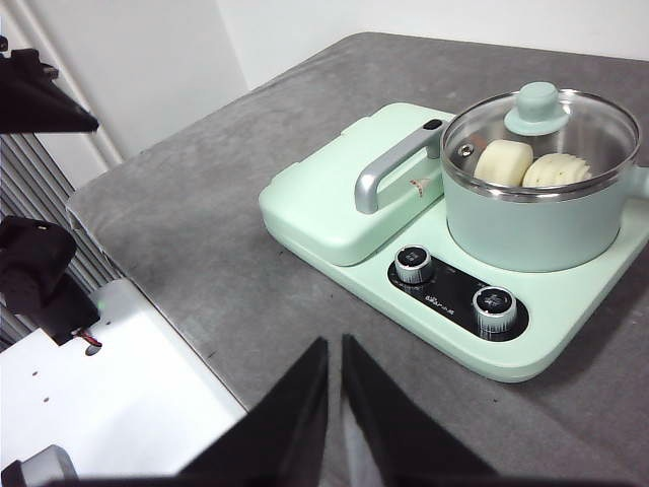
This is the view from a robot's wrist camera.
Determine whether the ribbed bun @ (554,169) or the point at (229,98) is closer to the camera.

ribbed bun @ (554,169)

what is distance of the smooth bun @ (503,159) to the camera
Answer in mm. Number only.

419

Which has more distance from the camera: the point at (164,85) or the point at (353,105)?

point at (164,85)

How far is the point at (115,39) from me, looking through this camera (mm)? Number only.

1354

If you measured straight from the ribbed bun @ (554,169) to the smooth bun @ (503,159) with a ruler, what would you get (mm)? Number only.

45

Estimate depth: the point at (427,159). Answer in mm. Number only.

483

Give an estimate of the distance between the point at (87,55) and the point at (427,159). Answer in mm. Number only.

1258

